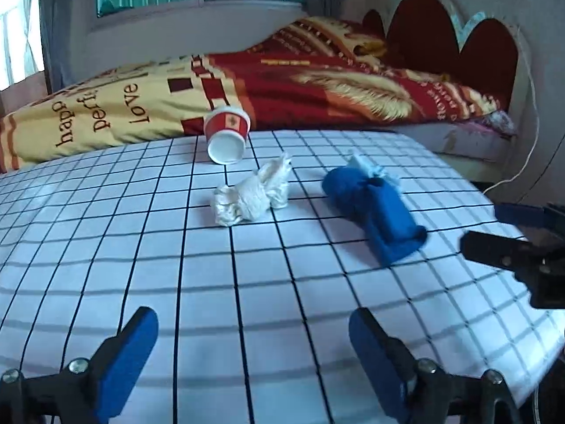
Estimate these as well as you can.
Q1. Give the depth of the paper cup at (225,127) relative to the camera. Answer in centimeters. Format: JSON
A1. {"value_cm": 34.0}

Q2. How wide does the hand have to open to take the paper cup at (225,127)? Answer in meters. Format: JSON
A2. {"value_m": 0.057}

